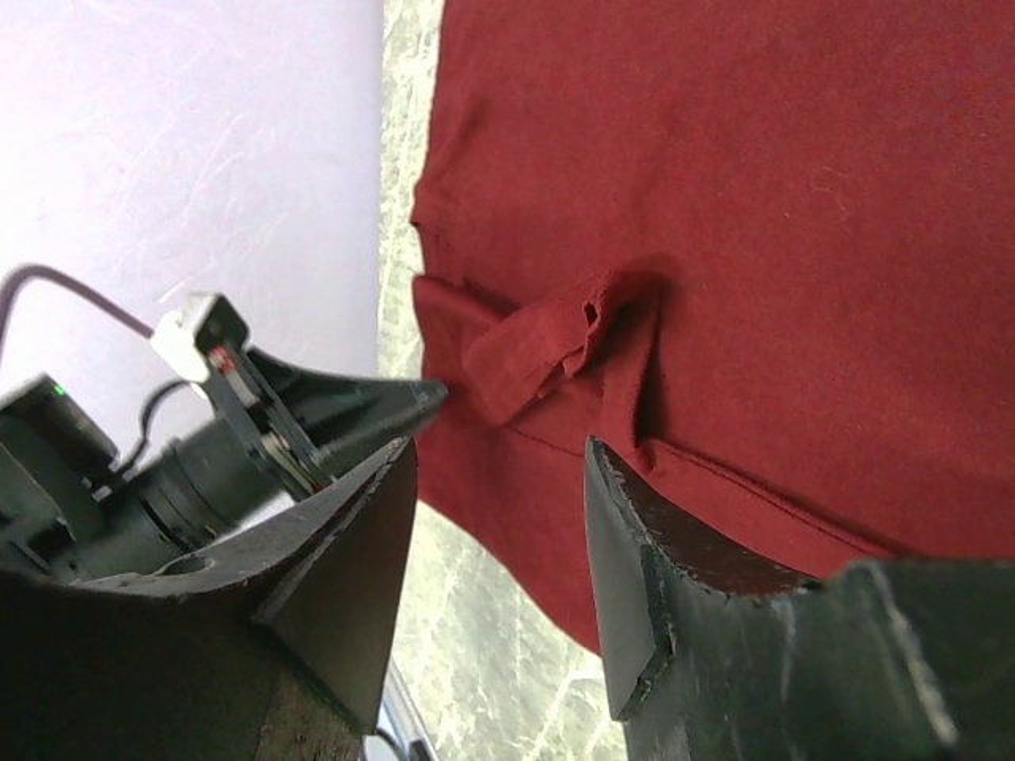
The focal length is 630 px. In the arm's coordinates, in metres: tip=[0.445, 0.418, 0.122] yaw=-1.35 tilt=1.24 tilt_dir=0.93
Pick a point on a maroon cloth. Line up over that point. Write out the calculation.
Maroon cloth: at (714, 222)
Going straight down, the gripper lands at: (779, 425)
Gap right in the image ≈ -0.026 m
Gap up in the image ≈ 0.065 m
Image right, in the arm's axes = (cos(yaw), sin(yaw)) = (cos(-1.35), sin(-1.35)) = (0.219, -0.976)
Image up, in the arm's axes = (-sin(yaw), cos(yaw)) = (0.976, 0.219)
Move = gap right × image right + gap up × image up = -0.026 × (0.219, -0.976) + 0.065 × (0.976, 0.219) = (0.058, 0.040) m
Target = tip + move = (0.445, 0.418) + (0.058, 0.040) = (0.503, 0.458) m
Distance to move = √(0.058² + 0.040²) = 0.070 m
Lined up to begin with (within 0.02 m)? 0.070 ≥ 0.02, so no
